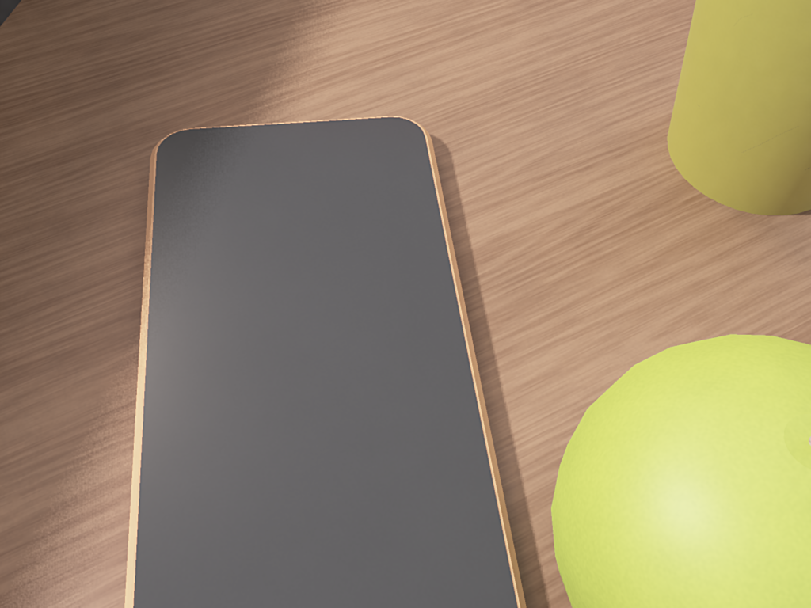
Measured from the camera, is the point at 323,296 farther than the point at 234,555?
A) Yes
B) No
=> A) Yes
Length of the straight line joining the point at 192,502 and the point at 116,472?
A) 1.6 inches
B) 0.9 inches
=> B) 0.9 inches
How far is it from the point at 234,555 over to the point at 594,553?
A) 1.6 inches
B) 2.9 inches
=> B) 2.9 inches
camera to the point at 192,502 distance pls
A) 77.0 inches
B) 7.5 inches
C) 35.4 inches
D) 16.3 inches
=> B) 7.5 inches
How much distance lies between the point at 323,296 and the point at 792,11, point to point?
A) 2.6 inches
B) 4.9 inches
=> B) 4.9 inches
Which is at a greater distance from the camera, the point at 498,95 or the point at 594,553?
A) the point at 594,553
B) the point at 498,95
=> B) the point at 498,95
